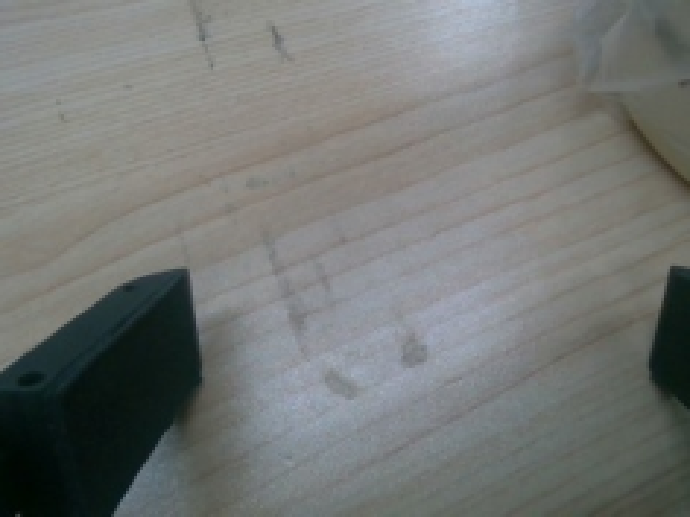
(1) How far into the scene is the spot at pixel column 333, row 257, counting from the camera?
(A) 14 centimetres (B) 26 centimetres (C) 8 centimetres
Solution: A
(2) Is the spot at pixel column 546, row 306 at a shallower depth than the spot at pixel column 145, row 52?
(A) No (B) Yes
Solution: B
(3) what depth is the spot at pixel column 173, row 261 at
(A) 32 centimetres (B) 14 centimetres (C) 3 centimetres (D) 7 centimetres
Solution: B
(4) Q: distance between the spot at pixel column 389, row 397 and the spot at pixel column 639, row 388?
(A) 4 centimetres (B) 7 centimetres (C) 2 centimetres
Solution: B
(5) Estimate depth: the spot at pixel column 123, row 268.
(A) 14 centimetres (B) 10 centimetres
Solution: A
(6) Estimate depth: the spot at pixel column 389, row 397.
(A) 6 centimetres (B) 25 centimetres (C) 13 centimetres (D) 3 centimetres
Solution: C
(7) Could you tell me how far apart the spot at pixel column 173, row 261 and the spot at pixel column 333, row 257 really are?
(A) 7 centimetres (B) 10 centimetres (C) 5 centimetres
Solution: C
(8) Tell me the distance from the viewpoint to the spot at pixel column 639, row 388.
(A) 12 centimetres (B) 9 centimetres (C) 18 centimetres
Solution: A
